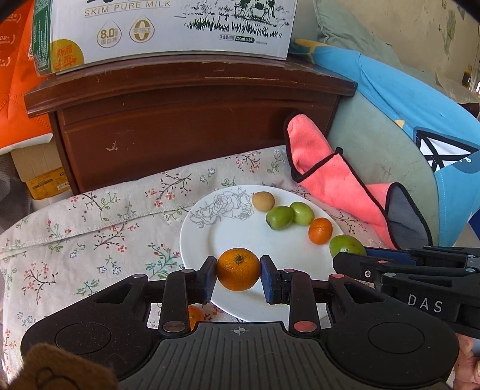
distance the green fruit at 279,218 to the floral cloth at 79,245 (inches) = 9.7
